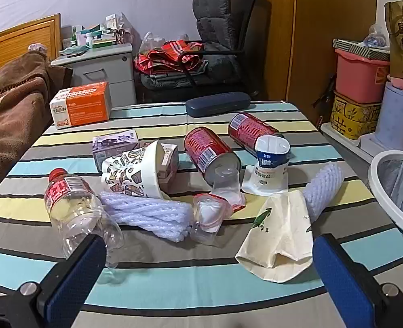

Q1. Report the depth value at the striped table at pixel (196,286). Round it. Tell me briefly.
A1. 0.20 m from the camera.

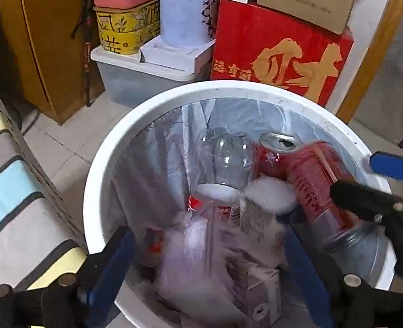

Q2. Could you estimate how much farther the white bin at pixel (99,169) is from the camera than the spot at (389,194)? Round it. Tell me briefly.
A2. Roughly 0.06 m.

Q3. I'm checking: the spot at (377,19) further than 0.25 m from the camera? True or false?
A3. true

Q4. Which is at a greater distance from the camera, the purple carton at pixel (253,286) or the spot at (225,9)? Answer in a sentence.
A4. It's the spot at (225,9).

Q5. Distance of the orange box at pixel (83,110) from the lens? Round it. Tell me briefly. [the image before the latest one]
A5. 0.47 m.

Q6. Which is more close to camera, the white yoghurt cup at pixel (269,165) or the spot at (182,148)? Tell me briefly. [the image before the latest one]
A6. Looks like the white yoghurt cup at pixel (269,165).

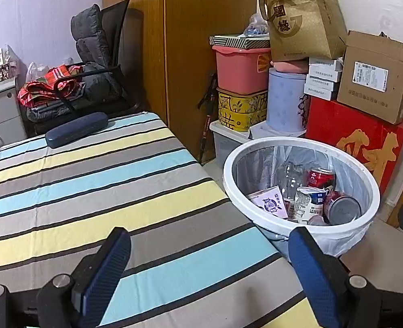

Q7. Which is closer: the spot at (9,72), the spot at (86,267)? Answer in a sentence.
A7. The spot at (86,267) is closer to the camera.

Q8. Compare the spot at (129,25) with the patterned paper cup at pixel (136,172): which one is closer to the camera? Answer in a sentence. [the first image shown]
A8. The patterned paper cup at pixel (136,172) is closer.

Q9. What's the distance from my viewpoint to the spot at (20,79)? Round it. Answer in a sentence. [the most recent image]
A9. The camera is 1.10 m from the spot at (20,79).

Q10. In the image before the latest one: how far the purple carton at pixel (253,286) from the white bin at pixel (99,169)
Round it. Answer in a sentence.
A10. It's about 0.13 m.

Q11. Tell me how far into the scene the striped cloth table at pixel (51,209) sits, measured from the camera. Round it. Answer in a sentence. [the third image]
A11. The striped cloth table at pixel (51,209) sits about 0.29 m away.

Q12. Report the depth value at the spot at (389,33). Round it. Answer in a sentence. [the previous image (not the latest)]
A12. The depth is 0.52 m.

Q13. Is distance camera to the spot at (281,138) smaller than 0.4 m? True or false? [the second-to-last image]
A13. true

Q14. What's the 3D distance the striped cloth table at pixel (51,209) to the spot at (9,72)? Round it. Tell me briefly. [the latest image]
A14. roughly 1.13 m

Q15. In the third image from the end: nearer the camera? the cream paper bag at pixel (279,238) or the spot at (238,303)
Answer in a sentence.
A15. The spot at (238,303) is in front.

